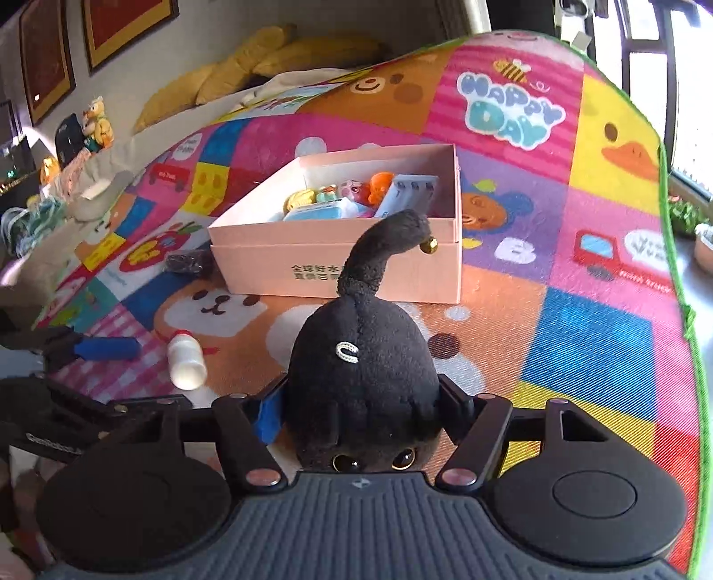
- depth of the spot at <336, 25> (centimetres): 88.5
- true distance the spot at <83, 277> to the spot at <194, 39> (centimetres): 117.5
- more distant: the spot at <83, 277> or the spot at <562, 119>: spot at <83, 277>
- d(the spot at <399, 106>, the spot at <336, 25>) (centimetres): 90.3
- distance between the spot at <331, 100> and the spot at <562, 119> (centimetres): 31.6
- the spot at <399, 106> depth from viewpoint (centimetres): 37.5
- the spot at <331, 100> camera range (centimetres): 40.4
